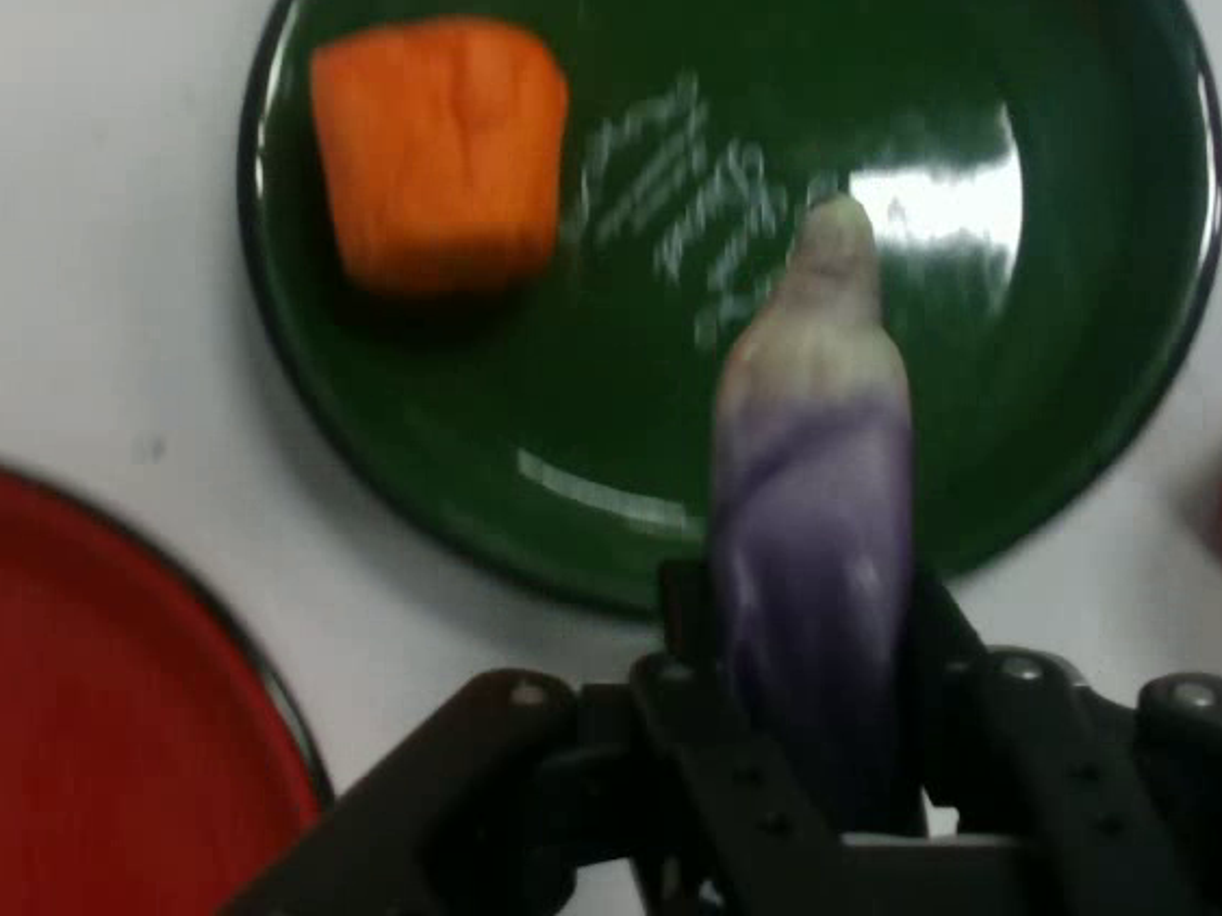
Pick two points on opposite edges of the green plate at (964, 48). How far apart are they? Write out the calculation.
Physical size ~ 21.4 cm
Edges: (246, 242), (1216, 242)
Apparent size = 1216 - 246 = 970 px
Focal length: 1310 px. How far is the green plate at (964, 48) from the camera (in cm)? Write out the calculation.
Depth = focal length * physical size / apparent size = 1310 * 21.4 / 970 = 28.9 cm
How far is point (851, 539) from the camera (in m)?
0.15
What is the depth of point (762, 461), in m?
0.15
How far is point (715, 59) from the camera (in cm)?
31.8
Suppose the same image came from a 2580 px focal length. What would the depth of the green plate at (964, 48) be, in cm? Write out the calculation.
Depth = focal length * physical size / apparent size = 2580 * 21.4 / 970 = 56.9 cm
